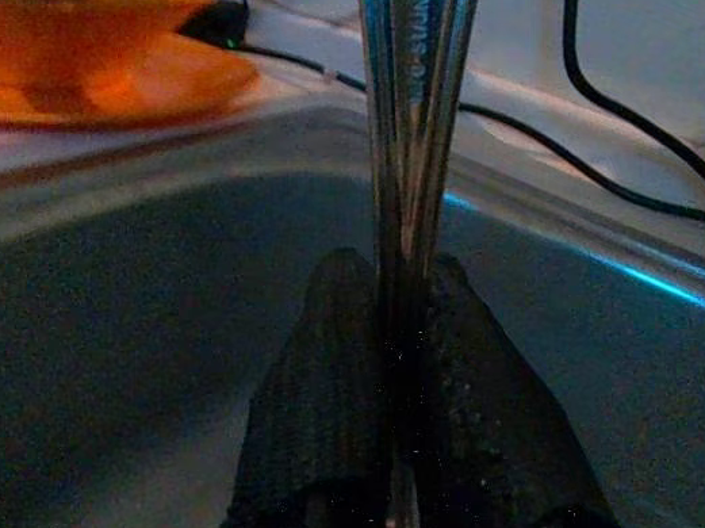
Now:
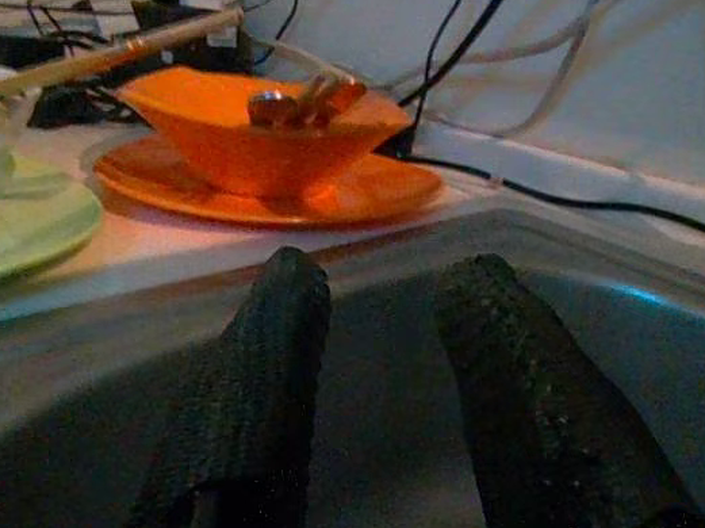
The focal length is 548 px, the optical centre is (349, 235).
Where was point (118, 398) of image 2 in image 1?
out of view
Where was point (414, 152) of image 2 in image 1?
[247, 40]
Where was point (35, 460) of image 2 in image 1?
out of view
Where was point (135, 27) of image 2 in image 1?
out of view
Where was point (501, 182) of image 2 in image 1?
[335, 76]
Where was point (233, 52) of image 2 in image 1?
out of view
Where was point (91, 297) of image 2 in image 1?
out of view
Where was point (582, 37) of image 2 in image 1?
out of view
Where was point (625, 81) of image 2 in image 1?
out of view
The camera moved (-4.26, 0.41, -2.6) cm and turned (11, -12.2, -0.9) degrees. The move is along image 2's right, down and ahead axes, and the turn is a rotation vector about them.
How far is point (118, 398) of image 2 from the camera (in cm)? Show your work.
In image 1: out of view, so can't triangulate
Estimated depth ≈ 18.2 cm
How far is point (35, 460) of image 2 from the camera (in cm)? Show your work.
In image 1: out of view, so can't triangulate
Estimated depth ≈ 15.8 cm
